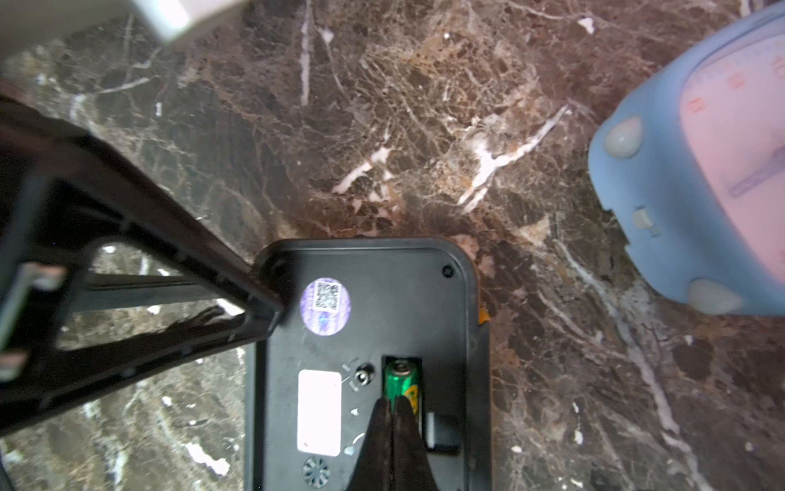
**Question:** If a cloth is pulled across the picture starting from the left edge, which gets covered first: the green battery at (x=402, y=372) or the blue alarm clock at (x=688, y=147)?
**Answer:** the green battery

**Question:** Hauling the blue alarm clock at (x=688, y=147) over to the green battery at (x=402, y=372), which side of the blue alarm clock at (x=688, y=147) is the leading side, left or right?
**Answer:** left

